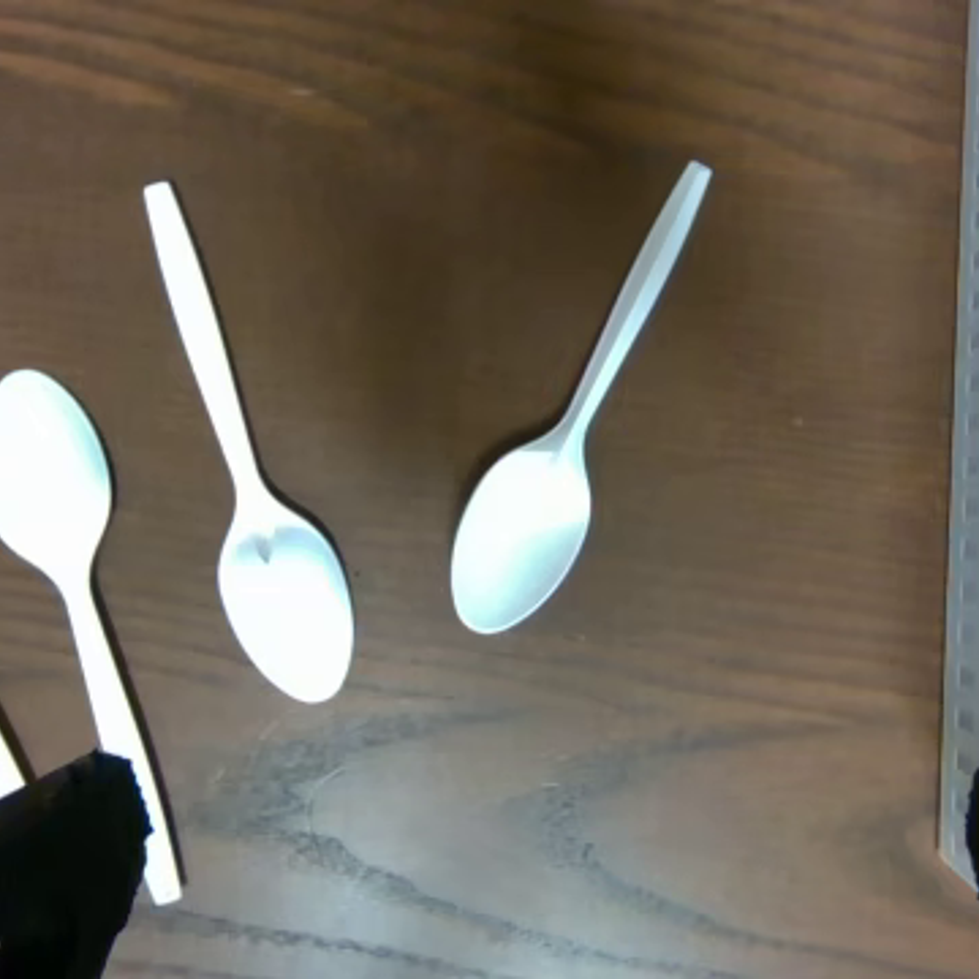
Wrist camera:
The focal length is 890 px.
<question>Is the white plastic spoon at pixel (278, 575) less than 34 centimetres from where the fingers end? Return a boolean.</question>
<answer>True</answer>
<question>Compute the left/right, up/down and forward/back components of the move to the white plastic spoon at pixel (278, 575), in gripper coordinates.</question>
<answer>8.4 centimetres left / 7.3 centimetres down / 16.5 centimetres forward</answer>
